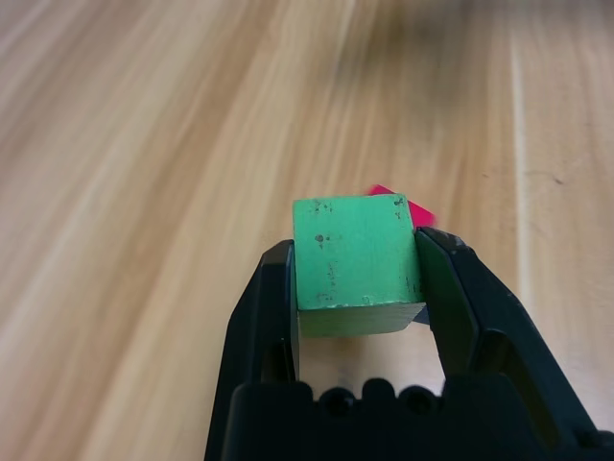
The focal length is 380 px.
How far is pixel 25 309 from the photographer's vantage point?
242 millimetres

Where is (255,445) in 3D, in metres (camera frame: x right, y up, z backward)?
(-0.008, -0.031, -0.056)

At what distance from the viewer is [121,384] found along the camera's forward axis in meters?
0.212

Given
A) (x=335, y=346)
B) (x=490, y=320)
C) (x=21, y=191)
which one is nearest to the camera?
(x=490, y=320)

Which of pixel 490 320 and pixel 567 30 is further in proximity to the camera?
pixel 567 30

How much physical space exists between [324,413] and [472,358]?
4.2cm

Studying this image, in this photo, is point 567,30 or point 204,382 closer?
point 204,382

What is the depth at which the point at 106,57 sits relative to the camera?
1.141 ft

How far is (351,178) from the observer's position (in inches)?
10.12

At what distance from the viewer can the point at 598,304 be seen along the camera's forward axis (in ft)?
0.657

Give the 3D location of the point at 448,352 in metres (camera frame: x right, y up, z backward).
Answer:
(0.037, -0.032, -0.100)

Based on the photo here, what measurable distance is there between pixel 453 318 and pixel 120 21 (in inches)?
16.66

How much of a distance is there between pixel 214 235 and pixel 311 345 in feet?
0.316

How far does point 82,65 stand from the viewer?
1.129 feet

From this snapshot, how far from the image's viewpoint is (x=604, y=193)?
0.227 m

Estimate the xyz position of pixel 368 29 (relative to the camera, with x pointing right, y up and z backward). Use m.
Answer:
(0.052, 0.174, -0.322)

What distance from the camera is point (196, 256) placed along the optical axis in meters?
0.244

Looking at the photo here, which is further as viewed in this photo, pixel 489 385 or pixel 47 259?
pixel 47 259

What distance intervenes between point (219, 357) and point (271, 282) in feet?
0.436

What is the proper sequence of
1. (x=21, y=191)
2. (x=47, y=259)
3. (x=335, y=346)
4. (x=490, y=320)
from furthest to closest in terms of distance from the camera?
(x=21, y=191)
(x=47, y=259)
(x=335, y=346)
(x=490, y=320)

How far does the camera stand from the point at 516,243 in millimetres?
220

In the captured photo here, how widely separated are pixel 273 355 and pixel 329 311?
0.039m

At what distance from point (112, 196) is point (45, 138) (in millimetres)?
93
